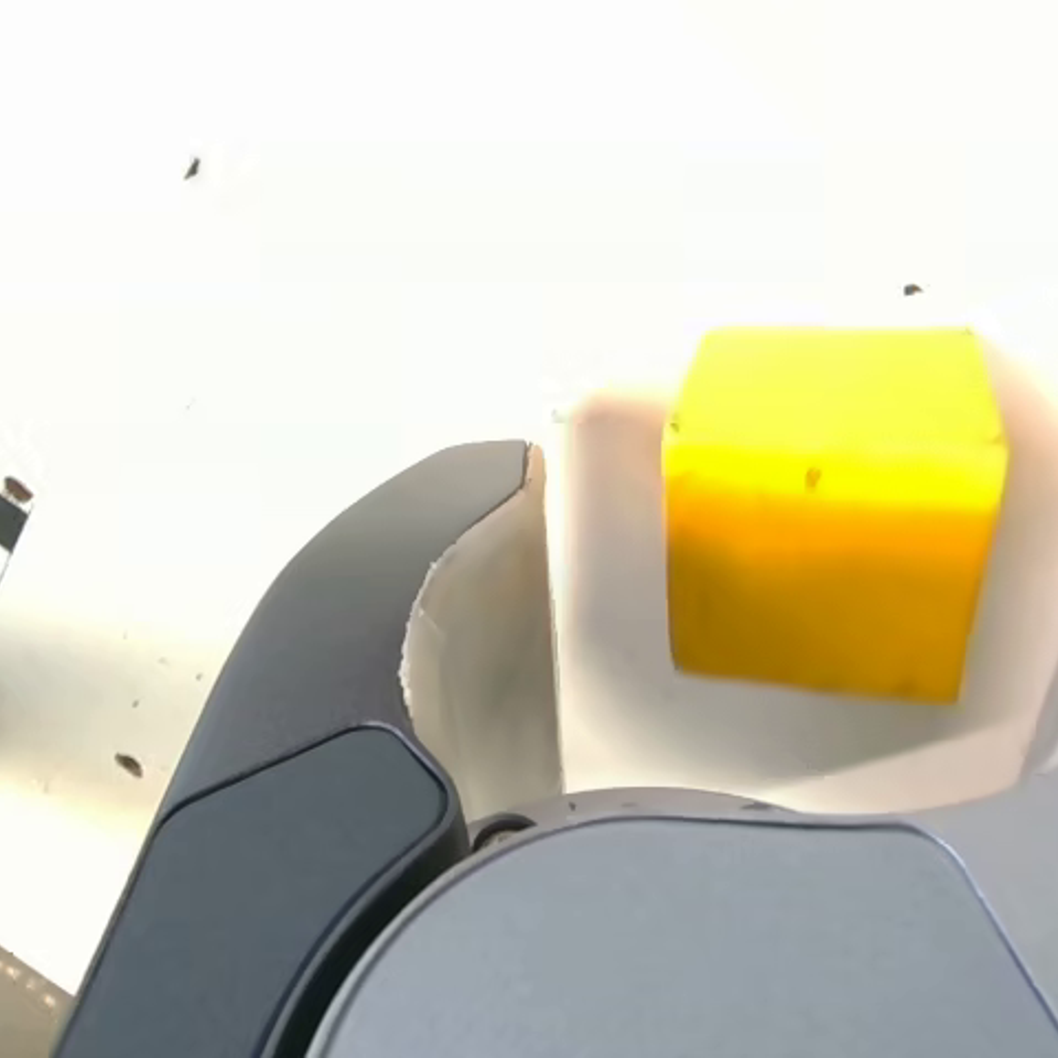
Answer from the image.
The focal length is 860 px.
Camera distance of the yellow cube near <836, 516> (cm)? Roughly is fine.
10 centimetres.
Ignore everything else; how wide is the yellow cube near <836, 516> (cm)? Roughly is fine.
4 centimetres.
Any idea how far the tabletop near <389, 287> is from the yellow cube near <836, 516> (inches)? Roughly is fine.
4 inches.
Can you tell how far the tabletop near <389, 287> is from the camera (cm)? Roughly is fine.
15 centimetres.
